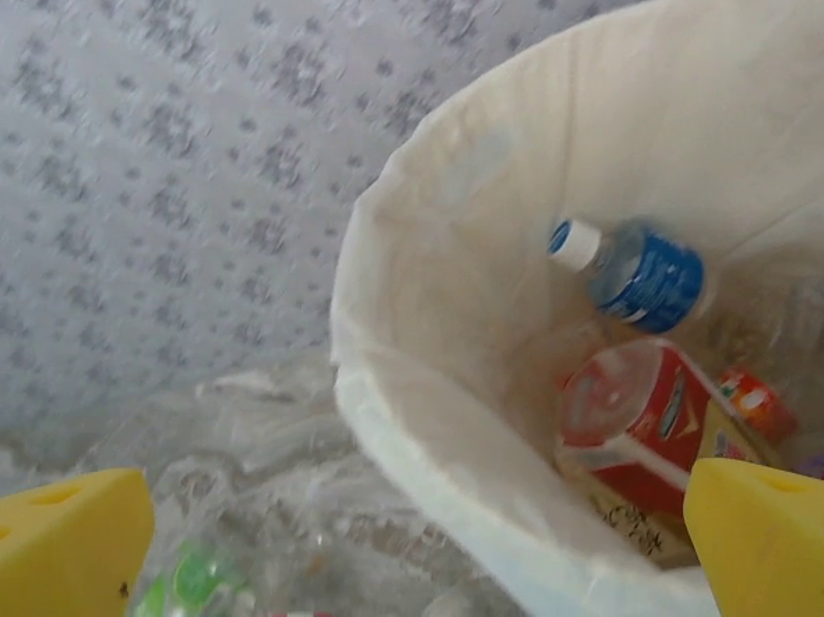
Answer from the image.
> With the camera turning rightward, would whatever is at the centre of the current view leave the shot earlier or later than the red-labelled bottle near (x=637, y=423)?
Earlier.
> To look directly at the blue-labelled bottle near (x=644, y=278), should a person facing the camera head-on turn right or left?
Left.
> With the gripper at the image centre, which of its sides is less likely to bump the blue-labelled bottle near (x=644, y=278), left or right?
Left.
